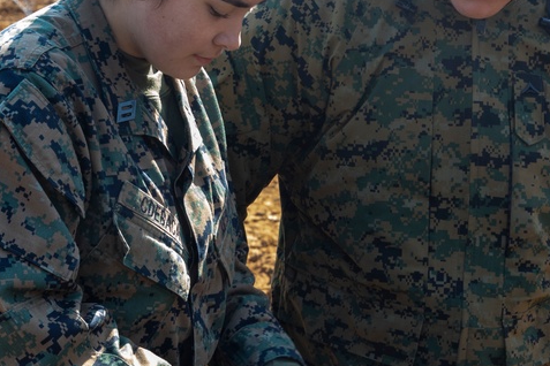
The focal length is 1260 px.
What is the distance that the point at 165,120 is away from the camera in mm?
2033

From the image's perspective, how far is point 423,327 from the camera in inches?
91.0

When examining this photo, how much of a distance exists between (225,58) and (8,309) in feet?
2.63

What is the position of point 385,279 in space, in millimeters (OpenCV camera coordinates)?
(204, 177, 2312)

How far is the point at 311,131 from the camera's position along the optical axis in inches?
94.1

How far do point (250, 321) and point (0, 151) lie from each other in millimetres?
641

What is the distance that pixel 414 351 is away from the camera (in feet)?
7.59

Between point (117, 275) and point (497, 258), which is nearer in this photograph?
point (117, 275)

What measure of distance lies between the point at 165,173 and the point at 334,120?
479 mm

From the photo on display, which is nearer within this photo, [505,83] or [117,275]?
[117,275]

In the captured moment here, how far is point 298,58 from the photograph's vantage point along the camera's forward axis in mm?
2325

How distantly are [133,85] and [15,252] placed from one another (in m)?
0.36

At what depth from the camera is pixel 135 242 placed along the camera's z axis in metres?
1.86

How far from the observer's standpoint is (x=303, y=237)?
2440 mm

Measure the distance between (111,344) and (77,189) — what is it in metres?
0.23

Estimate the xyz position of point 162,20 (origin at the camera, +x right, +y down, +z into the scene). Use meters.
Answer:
(-0.17, -0.24, 1.89)

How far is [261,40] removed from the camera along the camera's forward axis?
7.63ft

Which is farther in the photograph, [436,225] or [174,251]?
[436,225]

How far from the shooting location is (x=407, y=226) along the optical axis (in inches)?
90.5

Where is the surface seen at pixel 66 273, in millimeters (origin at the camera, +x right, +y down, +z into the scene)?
(-285, 124, 1736)

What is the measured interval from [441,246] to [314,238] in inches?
10.3
